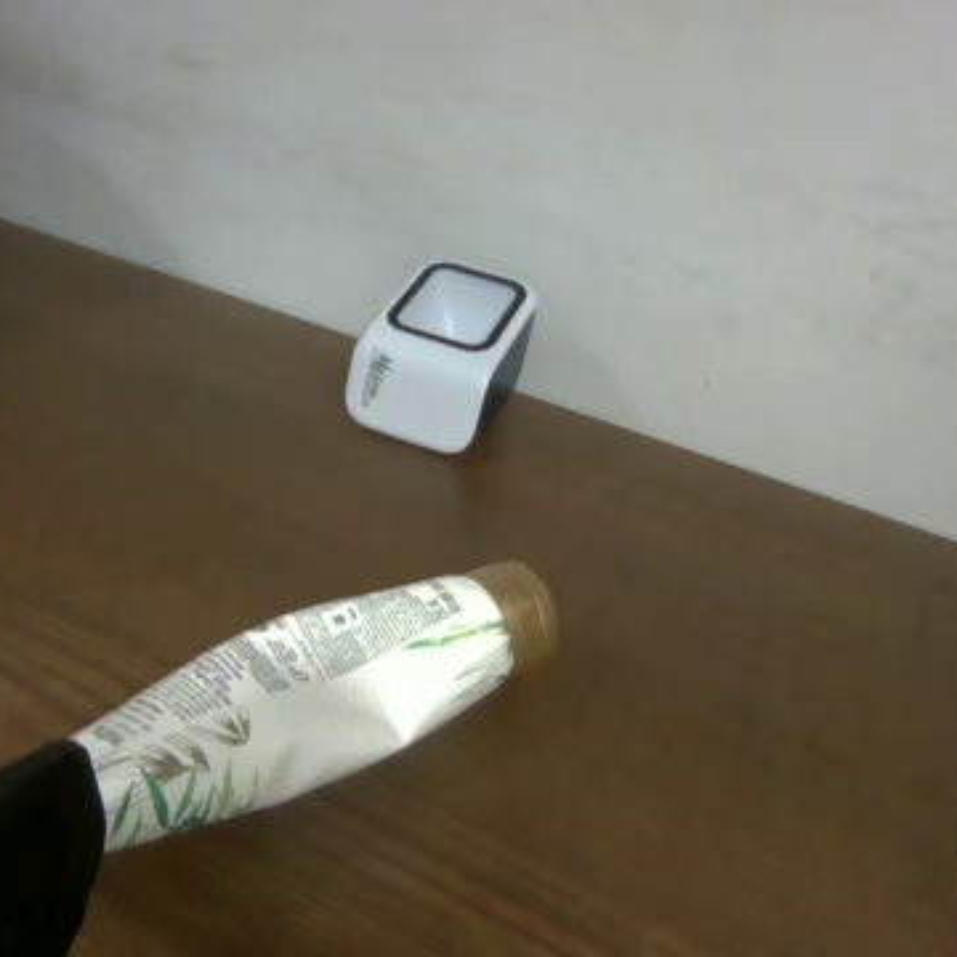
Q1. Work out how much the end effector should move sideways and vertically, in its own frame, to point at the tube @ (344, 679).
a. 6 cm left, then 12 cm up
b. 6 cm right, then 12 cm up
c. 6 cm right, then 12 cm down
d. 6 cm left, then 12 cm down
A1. d.

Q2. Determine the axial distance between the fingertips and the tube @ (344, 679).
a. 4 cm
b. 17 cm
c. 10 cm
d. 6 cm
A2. b.

